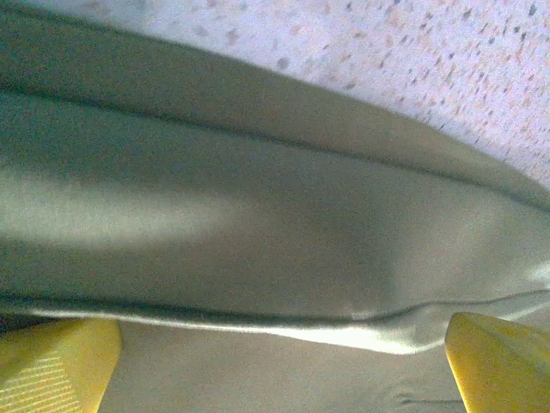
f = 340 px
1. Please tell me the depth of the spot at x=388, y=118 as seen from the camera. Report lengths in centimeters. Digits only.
11.2
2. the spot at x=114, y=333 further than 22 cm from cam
No
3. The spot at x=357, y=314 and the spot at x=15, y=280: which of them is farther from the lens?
spot at x=357, y=314
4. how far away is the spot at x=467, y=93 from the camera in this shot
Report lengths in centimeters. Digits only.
12.9
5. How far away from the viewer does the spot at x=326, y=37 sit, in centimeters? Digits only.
9.0
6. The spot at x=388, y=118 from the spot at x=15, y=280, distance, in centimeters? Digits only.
11.3
